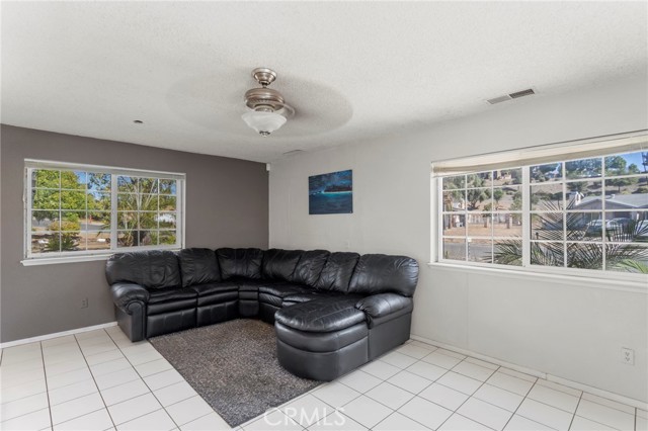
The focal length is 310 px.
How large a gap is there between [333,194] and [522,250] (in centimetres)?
256

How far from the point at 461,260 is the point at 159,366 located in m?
3.29

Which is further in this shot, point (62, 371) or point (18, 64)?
point (62, 371)

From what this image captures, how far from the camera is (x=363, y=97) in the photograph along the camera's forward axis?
9.21 ft

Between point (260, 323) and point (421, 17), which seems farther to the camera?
point (260, 323)

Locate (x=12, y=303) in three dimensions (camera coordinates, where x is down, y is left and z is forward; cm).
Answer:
(100, 355, 355)

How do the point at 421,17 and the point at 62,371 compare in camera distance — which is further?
the point at 62,371

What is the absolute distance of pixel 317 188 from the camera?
16.4 feet

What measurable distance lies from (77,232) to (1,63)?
8.18 ft

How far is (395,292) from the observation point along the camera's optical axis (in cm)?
348

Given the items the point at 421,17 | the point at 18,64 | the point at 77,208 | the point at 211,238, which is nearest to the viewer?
the point at 421,17

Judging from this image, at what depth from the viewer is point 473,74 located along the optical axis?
2350 mm

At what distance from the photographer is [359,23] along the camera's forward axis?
176 centimetres

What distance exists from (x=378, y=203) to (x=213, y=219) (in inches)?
111

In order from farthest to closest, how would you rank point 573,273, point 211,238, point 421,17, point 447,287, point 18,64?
point 211,238
point 447,287
point 573,273
point 18,64
point 421,17

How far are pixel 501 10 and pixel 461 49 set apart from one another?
1.21 ft

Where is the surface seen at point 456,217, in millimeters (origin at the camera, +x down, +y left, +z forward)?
(17, -1509, 3557)

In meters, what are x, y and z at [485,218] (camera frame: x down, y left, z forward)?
(0.03, -1.72, 3.32)

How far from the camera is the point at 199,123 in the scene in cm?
355

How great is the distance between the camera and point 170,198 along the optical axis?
489 cm

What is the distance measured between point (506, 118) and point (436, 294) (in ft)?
6.45

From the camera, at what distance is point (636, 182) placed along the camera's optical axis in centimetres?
245

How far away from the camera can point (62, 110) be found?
3.12 meters
